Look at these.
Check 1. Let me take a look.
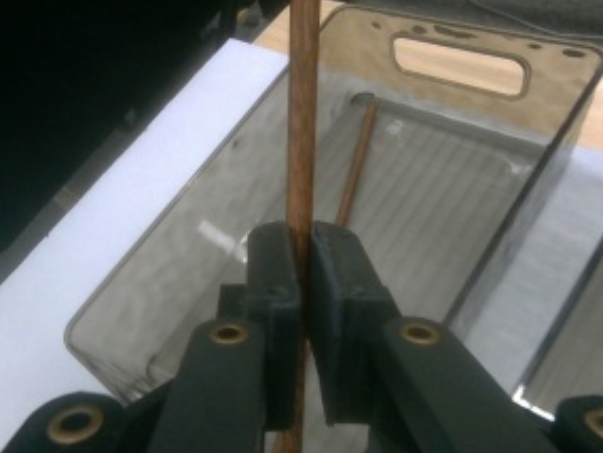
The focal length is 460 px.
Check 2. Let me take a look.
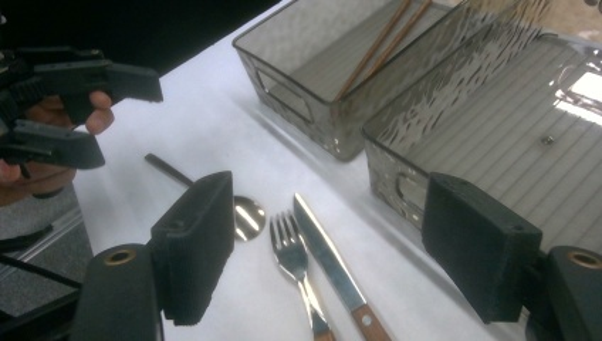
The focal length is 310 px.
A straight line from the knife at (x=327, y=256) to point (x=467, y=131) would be 167 mm long.
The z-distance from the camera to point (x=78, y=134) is 167 mm.
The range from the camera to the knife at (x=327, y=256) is 236 mm.
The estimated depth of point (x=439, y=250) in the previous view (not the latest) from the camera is 276 mm.
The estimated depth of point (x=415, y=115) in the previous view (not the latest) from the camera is 330 mm.
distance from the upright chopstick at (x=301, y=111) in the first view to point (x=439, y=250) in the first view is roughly 213 mm
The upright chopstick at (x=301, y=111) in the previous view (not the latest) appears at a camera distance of 82 mm.
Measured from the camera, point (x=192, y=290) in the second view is 66 mm away.
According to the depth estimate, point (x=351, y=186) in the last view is 271 mm from the camera.
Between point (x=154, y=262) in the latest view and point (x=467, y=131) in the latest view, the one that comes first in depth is point (x=154, y=262) in the latest view.
